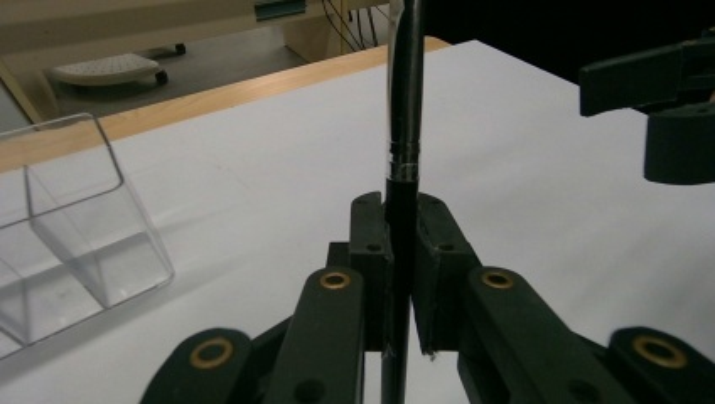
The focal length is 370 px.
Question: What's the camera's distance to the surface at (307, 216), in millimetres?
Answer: 294 millimetres.

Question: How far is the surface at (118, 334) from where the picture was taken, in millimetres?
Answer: 220 millimetres.

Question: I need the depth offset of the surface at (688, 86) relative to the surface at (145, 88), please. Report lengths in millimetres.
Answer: -1522 millimetres.

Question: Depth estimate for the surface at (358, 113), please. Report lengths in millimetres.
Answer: 410 millimetres.

